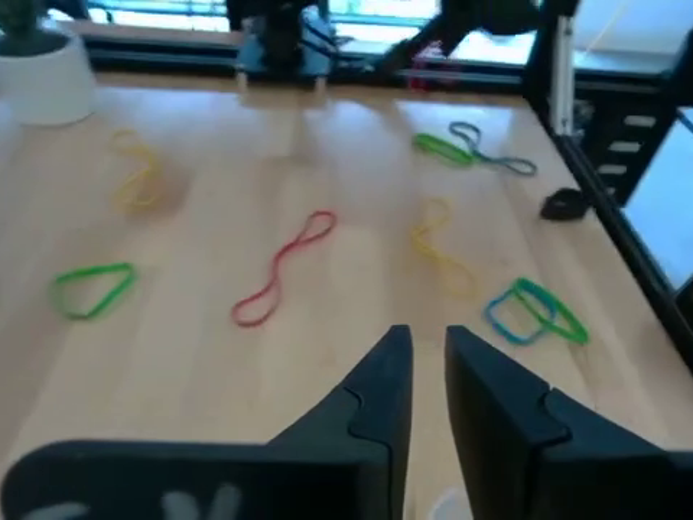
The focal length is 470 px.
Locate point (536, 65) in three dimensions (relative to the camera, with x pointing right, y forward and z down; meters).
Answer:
(0.269, 0.649, -0.275)

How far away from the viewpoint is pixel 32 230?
420 mm

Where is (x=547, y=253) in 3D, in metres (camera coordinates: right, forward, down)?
(0.192, 0.436, -0.006)

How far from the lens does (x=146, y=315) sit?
0.360 metres

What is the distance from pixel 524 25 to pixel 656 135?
402 millimetres

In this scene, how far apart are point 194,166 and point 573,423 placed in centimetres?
49.5

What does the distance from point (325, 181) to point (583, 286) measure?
27.3cm

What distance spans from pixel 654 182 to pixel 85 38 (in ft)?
7.598

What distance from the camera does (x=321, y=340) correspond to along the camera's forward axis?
1.152 ft

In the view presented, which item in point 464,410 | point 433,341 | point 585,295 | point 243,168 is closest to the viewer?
point 464,410

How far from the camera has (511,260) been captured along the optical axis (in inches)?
16.72

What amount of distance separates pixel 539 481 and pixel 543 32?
70.3 cm

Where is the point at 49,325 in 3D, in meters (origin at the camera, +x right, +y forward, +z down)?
(-0.216, 0.349, 0.048)

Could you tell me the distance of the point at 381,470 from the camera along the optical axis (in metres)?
0.050

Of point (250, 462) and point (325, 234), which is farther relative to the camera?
point (325, 234)

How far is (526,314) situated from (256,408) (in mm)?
225

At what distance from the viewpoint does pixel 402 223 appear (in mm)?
455

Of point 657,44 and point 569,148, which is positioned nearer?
point 569,148

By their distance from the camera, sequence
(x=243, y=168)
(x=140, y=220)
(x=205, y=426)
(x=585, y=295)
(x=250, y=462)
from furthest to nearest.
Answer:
(x=243, y=168)
(x=140, y=220)
(x=585, y=295)
(x=205, y=426)
(x=250, y=462)

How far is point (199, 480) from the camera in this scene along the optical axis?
0.118 ft

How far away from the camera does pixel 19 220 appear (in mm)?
428

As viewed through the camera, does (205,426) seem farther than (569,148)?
No

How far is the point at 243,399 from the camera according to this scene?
31.4 cm
